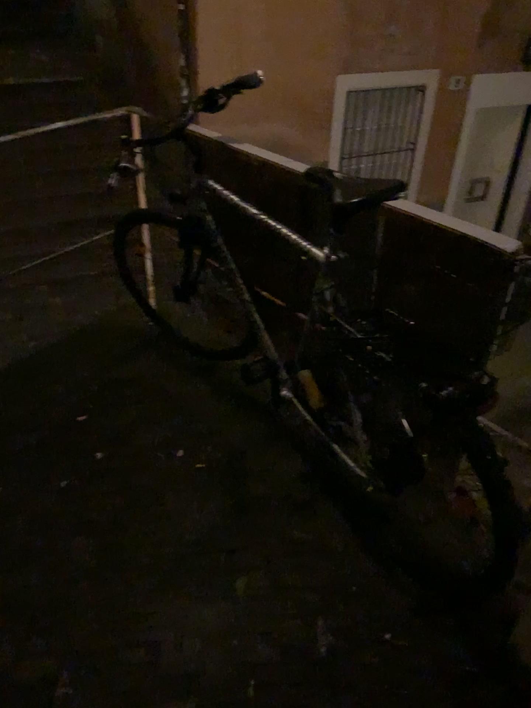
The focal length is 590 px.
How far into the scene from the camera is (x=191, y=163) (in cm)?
178

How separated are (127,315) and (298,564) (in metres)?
1.51

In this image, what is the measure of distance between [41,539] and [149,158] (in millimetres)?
1222

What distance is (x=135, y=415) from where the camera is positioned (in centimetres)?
216

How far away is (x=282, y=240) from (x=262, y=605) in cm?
112

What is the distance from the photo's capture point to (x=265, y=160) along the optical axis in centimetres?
186

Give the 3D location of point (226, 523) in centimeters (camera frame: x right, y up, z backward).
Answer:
(-11, -53, -177)

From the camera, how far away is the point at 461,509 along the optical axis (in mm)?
1445

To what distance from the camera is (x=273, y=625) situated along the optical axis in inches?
59.0

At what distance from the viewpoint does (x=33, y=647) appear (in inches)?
56.1

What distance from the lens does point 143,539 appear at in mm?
1705

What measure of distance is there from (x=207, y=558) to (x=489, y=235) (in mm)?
1132

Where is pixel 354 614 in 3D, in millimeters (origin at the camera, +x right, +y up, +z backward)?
(233, -697, -1531)

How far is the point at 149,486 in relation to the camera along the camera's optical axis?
1.87 m

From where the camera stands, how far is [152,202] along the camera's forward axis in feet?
6.72

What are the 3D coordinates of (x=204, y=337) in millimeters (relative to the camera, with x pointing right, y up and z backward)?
(-248, 37, -2438)
